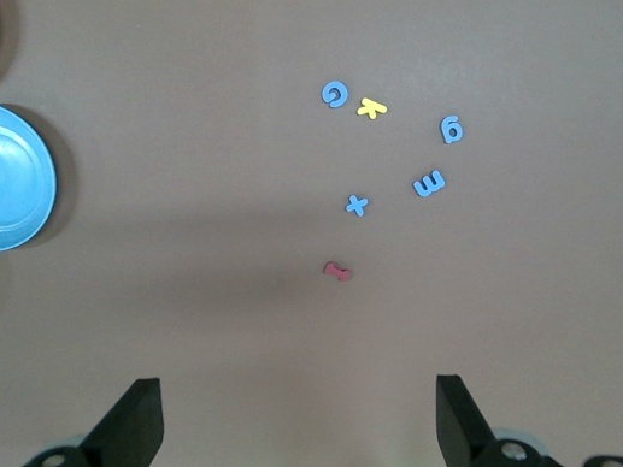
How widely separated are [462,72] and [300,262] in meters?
0.32

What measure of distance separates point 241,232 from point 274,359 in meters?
0.19

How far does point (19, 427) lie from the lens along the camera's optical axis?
28.50 inches

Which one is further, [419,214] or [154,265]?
[154,265]

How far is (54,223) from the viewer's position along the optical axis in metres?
0.65

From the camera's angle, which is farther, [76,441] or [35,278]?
[76,441]

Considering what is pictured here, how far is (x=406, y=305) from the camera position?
0.64m

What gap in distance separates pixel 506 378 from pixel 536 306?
0.370 ft

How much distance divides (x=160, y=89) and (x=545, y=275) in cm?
56.5

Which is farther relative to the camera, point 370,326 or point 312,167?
point 370,326

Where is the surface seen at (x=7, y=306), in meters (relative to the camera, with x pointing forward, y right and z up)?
(0.684, -0.435, -0.104)

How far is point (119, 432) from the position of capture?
12.3 cm

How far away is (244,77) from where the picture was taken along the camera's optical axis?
1.942 feet

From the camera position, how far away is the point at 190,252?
0.65 meters

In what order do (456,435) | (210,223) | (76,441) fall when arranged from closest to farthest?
1. (456,435)
2. (210,223)
3. (76,441)

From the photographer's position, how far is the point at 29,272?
671 mm

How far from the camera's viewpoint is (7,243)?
63.8cm

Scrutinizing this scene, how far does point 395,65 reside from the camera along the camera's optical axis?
22.61 inches

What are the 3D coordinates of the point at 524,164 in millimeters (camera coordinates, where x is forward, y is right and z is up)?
(588, 276, 89)

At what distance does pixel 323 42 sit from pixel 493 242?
341 millimetres

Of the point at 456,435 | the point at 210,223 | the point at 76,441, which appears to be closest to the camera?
the point at 456,435

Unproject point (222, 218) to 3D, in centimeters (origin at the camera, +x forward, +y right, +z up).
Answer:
(63.3, -11.9, 2.1)

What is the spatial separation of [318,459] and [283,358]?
6.61 inches
